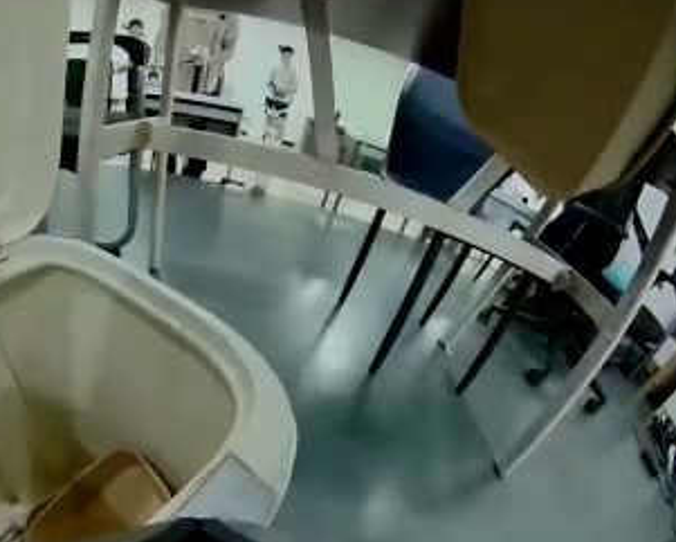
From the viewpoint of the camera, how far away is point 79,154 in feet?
1.289

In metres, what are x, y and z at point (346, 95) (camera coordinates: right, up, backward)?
(0.303, 3.066, -6.205)

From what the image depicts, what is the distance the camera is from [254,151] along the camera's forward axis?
2.091ft

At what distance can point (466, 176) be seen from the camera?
43.26 inches

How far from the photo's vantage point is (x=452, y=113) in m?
1.042

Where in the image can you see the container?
[582,19]

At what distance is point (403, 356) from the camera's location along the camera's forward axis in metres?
1.078

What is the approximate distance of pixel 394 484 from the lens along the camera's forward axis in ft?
2.092

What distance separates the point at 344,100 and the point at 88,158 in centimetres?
648.9

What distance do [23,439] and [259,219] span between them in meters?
1.485

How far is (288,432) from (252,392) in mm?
28

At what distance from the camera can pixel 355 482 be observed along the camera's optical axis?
0.600 metres

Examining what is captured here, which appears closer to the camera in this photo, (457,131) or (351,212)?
(457,131)

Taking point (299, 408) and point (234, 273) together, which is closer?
point (299, 408)

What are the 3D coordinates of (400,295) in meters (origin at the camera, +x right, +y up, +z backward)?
(0.258, -0.097, -1.489)

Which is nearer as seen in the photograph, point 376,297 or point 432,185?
point 432,185

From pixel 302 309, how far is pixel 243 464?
3.141ft

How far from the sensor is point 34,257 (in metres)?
0.195
